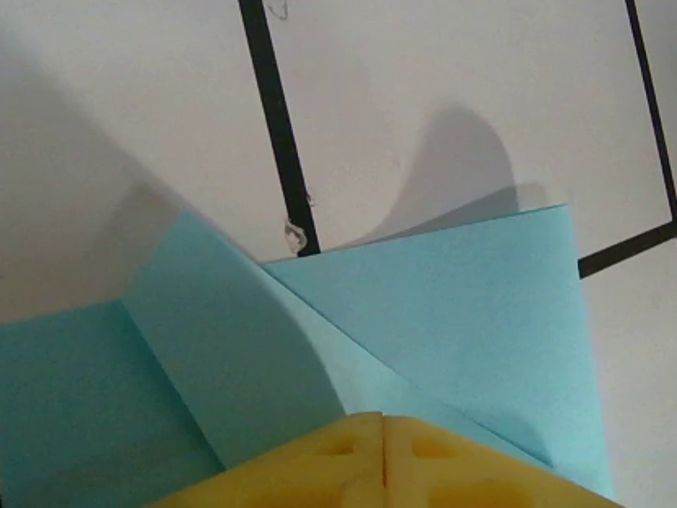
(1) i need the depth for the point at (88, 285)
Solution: 0.079m
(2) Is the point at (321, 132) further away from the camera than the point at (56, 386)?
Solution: yes
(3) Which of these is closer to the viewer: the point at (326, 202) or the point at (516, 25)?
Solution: the point at (326, 202)
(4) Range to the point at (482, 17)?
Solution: 0.118m
